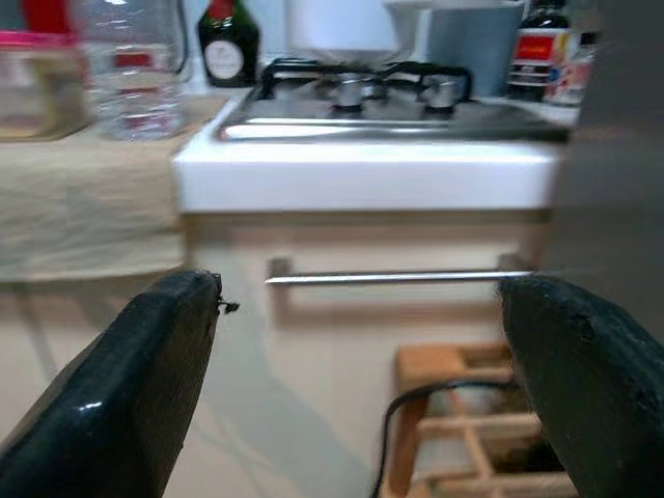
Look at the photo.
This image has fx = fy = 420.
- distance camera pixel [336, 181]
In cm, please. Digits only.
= 28.3
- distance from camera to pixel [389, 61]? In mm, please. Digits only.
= 561
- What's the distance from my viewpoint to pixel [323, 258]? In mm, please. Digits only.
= 318
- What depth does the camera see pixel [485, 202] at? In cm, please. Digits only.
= 29.8
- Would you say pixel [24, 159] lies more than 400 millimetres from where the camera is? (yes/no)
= no
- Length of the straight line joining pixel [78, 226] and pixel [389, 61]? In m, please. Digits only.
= 0.445
